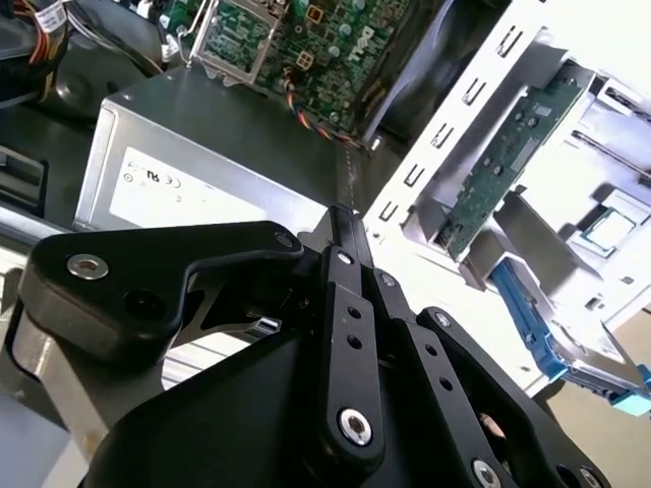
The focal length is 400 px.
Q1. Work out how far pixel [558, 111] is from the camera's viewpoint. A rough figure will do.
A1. about 27 centimeters

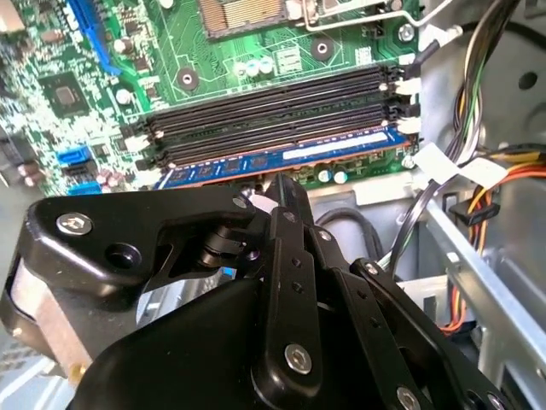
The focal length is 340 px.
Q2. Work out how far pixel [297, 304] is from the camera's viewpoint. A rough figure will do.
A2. about 8 centimeters

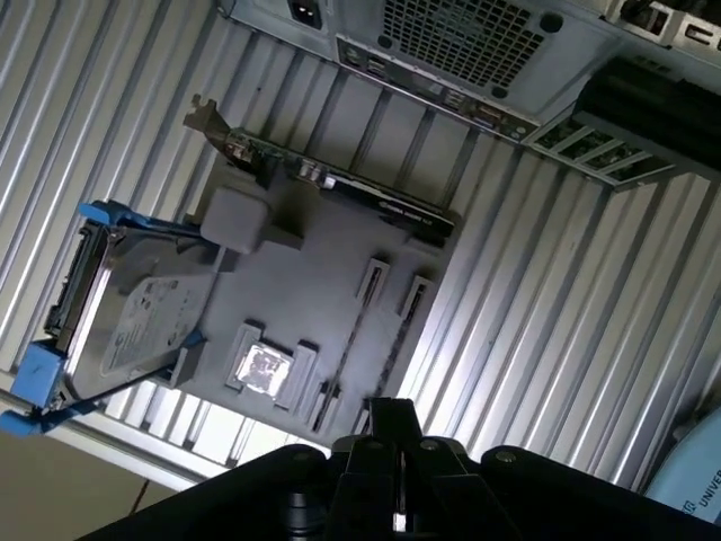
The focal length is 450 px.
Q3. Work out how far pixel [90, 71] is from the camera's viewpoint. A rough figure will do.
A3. about 36 centimeters

